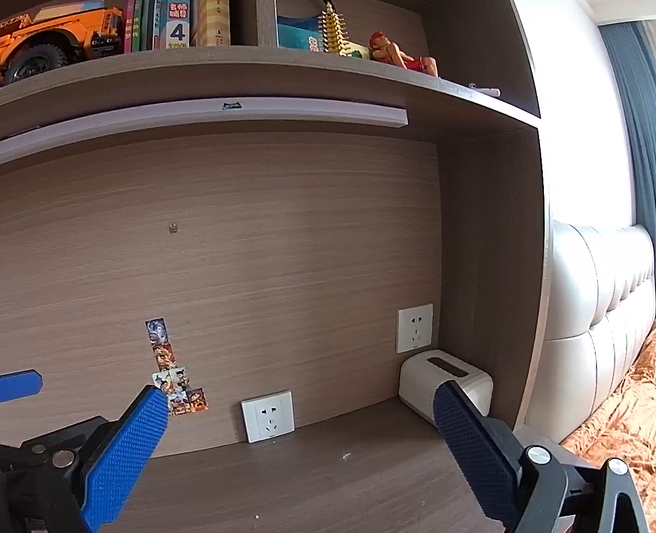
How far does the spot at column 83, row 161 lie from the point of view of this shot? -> 336 mm
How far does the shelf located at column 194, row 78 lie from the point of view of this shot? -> 217 mm
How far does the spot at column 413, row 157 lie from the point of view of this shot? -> 555 mm
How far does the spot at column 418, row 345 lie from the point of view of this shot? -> 611 mm
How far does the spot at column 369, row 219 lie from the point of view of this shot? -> 533 mm
